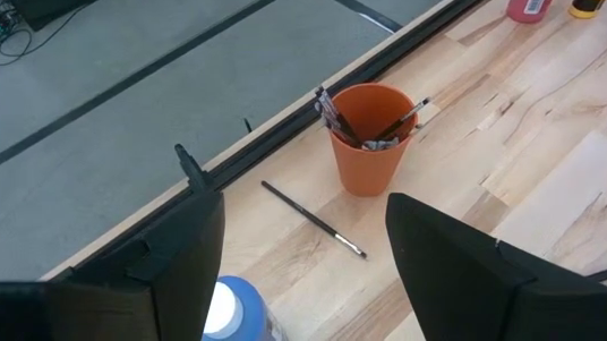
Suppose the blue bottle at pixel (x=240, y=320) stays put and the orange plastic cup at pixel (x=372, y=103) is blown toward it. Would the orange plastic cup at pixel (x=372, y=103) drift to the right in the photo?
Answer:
no
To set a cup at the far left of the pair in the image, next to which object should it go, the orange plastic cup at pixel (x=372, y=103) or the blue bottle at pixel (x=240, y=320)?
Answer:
the blue bottle
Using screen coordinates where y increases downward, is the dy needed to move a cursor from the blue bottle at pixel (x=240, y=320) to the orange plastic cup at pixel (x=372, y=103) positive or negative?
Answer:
negative
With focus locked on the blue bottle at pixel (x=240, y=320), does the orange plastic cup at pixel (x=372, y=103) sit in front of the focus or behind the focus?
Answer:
behind the focus
